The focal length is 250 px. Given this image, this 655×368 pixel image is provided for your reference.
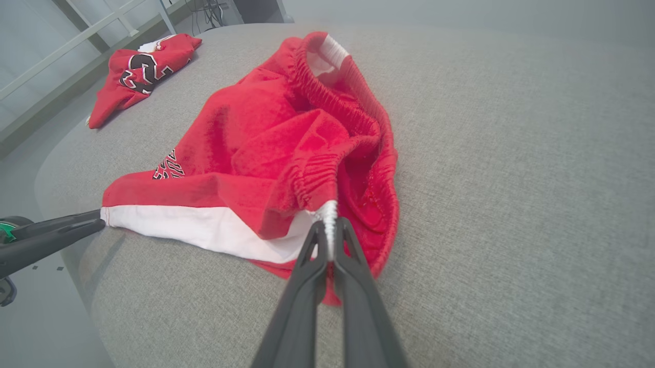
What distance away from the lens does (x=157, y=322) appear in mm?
179

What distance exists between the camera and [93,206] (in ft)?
0.915

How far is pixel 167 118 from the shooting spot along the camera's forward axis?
0.326m

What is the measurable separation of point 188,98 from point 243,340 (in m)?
0.315

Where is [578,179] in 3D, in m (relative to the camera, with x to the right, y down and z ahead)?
(0.152, -0.001, 0.148)

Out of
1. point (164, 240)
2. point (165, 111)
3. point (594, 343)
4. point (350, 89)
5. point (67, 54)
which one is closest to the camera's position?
point (594, 343)

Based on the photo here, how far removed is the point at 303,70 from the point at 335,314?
0.479 ft

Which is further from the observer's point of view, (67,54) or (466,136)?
(67,54)

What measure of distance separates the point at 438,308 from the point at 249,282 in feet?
0.380

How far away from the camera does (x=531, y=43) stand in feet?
0.819

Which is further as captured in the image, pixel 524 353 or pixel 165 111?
pixel 165 111

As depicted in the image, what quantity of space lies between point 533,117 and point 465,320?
15.6 centimetres

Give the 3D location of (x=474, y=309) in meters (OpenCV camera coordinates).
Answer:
(0.074, 0.064, 0.124)

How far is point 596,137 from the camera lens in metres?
0.163

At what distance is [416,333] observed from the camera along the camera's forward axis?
126 mm

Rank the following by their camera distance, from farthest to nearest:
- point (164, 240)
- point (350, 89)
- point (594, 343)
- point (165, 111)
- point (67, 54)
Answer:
point (67, 54) → point (165, 111) → point (164, 240) → point (350, 89) → point (594, 343)

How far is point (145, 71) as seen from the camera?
381 millimetres

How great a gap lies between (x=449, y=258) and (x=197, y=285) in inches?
6.67

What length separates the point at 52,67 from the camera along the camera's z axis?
121.5 centimetres

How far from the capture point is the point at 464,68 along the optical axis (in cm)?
24.2

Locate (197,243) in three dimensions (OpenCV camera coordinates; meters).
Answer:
(-0.098, 0.047, 0.192)

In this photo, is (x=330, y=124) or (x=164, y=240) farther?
(x=164, y=240)

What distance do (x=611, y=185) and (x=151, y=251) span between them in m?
0.330
